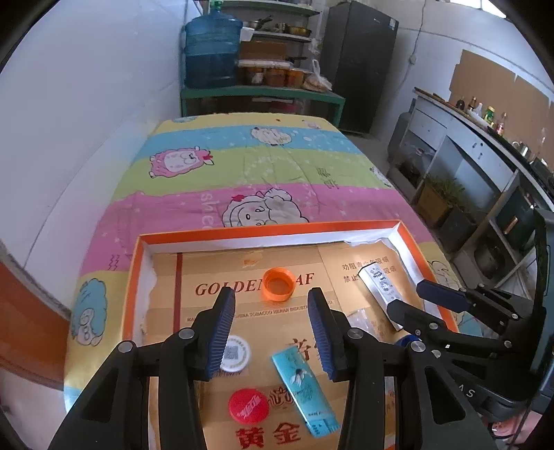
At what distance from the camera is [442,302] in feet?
0.461

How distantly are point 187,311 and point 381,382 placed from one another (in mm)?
162

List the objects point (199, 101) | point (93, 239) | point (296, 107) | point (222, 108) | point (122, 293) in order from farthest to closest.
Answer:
1. point (296, 107)
2. point (222, 108)
3. point (199, 101)
4. point (93, 239)
5. point (122, 293)

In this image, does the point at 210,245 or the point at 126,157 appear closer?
the point at 210,245

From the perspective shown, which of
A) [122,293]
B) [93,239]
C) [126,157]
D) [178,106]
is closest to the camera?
[122,293]

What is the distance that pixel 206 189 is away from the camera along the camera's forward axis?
0.283m

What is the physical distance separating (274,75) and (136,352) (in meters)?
1.135

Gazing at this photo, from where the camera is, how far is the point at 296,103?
1783mm

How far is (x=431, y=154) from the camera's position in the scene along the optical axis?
1042 mm

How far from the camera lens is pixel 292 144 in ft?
1.345

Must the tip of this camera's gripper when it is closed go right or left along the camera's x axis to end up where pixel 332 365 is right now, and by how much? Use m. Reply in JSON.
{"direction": "right", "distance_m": 0.022}

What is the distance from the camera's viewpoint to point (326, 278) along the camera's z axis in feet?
0.677

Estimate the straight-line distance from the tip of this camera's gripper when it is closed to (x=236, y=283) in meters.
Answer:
0.072

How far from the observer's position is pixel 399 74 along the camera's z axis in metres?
1.422

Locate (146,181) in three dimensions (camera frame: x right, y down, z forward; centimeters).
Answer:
(-19.8, -8.8, 28.6)

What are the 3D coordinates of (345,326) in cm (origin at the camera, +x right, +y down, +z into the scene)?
(3.2, 3.9, 8.5)

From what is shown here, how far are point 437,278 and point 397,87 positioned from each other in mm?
2313

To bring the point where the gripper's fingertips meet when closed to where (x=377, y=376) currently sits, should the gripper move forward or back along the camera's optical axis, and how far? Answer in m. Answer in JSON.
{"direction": "back", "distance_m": 0.078}

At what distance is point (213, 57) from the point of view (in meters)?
0.682

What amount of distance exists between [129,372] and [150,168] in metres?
0.347

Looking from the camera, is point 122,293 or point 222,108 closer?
point 122,293

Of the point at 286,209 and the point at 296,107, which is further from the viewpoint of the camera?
the point at 296,107

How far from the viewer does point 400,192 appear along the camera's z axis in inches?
53.01

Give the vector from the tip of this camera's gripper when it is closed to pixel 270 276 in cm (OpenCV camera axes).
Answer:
(-0.2, 0.1, 6.5)

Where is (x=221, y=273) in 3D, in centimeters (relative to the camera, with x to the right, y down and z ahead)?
(-4.9, 3.5, 19.8)

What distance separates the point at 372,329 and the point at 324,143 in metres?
0.406

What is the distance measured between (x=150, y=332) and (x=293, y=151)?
1.217ft
